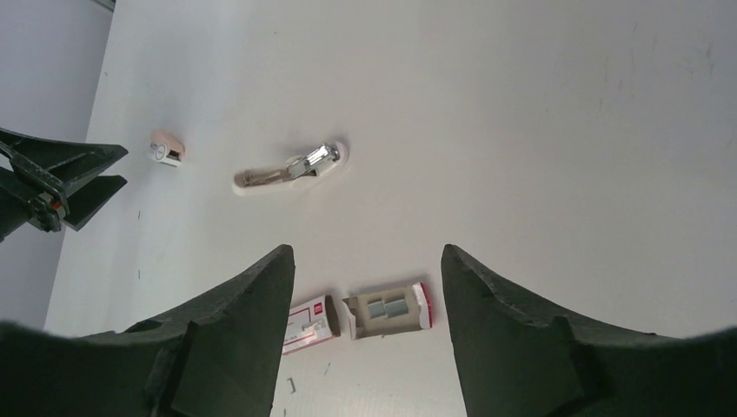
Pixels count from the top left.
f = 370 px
> Next: the surface at (x=278, y=139) or the surface at (x=175, y=82), which is closer to the camera?
the surface at (x=278, y=139)
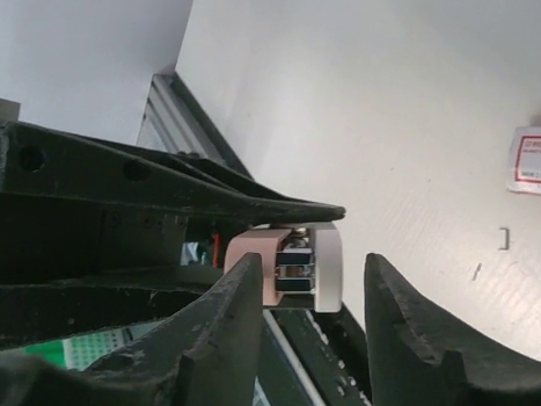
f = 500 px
> Next: the surface at (x=101, y=144) or the surface at (x=346, y=256), which is closer to the camera?
the surface at (x=101, y=144)
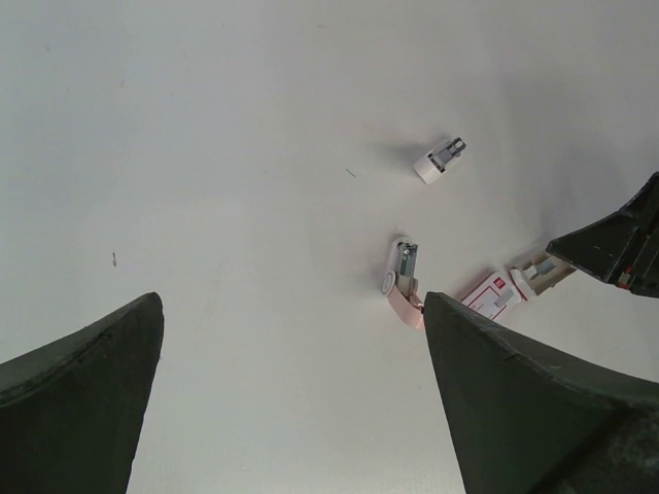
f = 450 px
> Next: the surface at (x=124, y=272) or the surface at (x=515, y=354), which is closer to the camera?
the surface at (x=515, y=354)
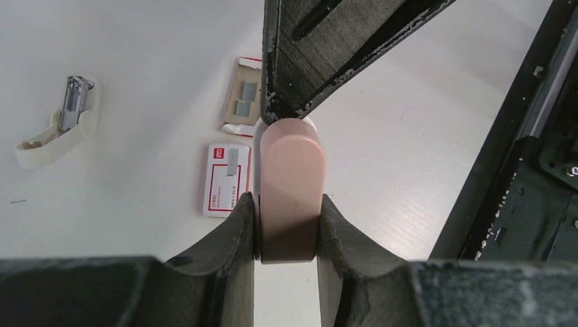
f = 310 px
> Next: the surface at (x=231, y=172) or the surface at (x=464, y=116), which is closer to the camera?
the surface at (x=231, y=172)
